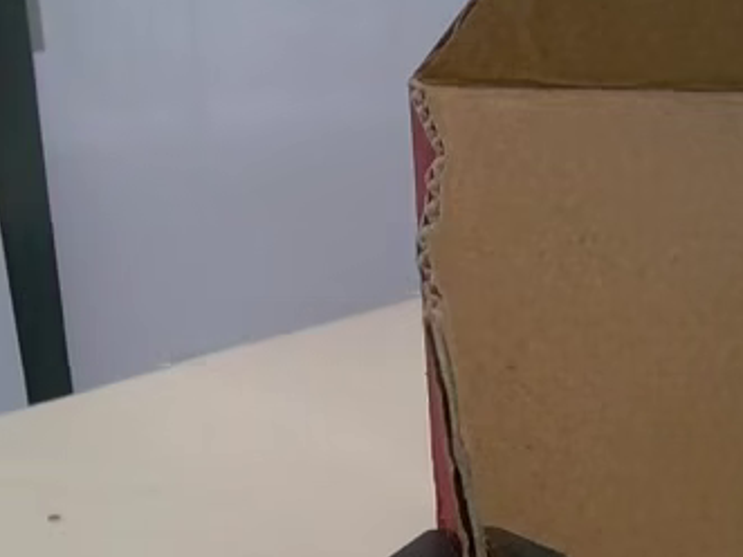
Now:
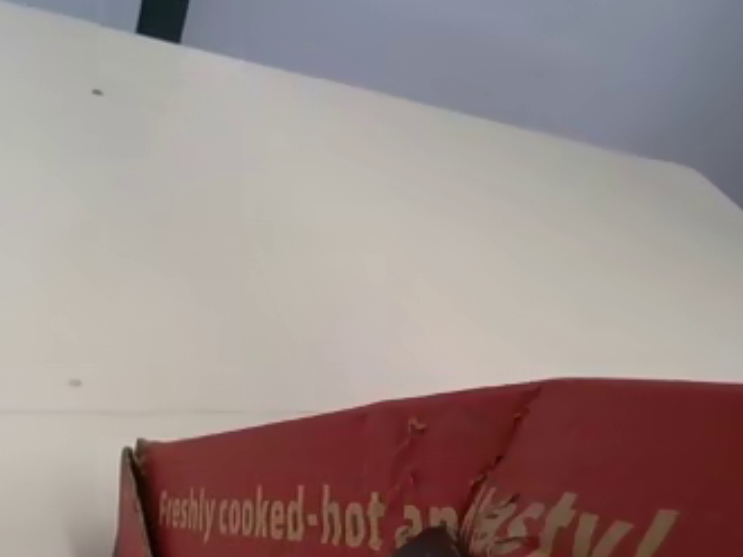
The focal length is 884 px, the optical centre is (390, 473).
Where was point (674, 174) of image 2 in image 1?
hidden
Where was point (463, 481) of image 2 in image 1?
moved
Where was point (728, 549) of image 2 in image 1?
on the gripper
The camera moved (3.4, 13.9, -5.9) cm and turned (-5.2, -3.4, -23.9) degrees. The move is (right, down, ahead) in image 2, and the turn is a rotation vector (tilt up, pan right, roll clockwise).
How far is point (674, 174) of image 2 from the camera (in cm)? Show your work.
Same point in image 1: hidden, so can't triangulate
Depth by eye ≈ 86.1 cm
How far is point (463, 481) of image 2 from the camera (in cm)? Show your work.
Same point in image 1: it moved, so can't triangulate
Depth by eye ≈ 9.7 cm
